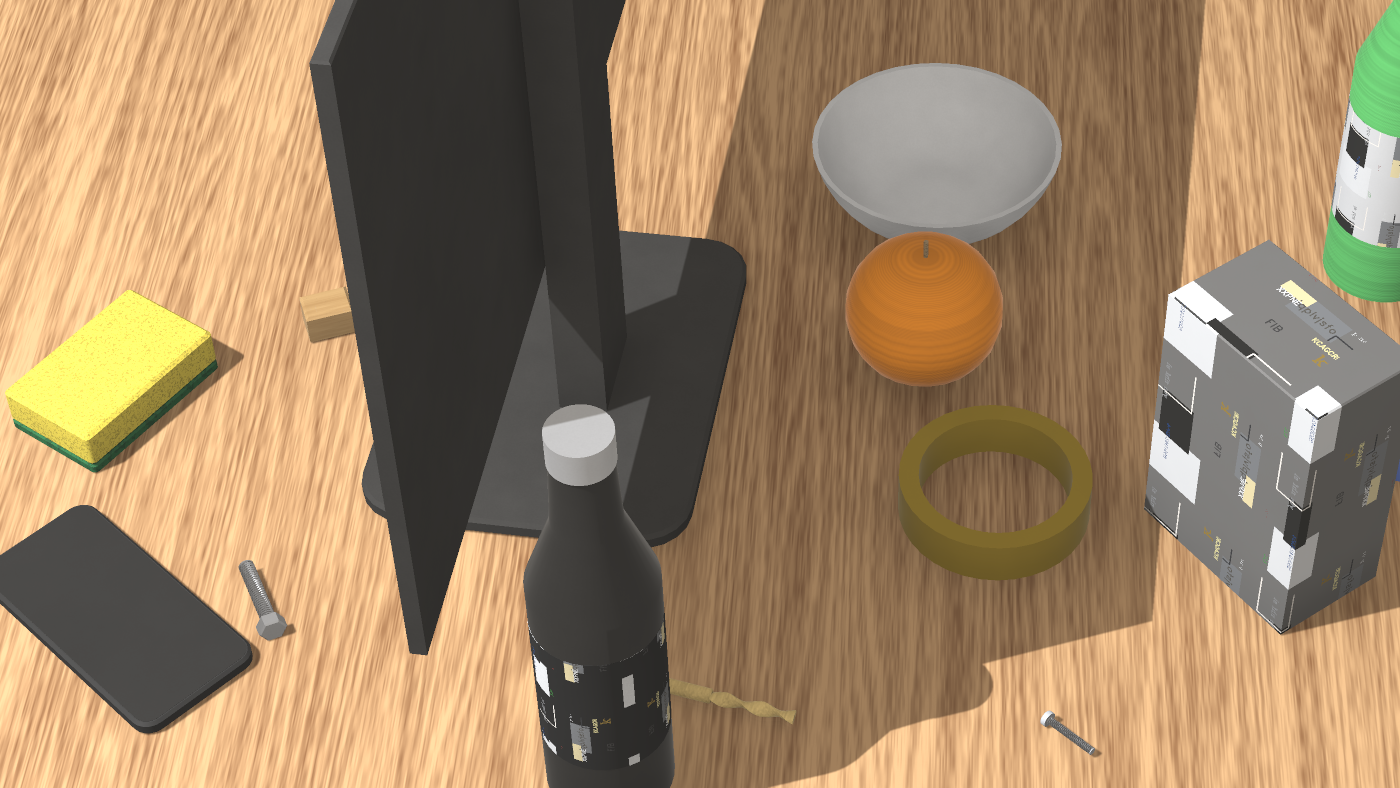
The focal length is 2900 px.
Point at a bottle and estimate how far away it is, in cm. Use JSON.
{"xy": [596, 620], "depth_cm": 122.9}
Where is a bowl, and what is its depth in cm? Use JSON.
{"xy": [936, 150], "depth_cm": 163.4}
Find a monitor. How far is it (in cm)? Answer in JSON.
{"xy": [460, 260], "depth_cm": 125.4}
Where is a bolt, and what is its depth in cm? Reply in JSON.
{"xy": [1065, 731], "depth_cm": 135.1}
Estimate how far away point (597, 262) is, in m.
1.429
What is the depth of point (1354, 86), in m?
1.474
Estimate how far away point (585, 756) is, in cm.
129.7
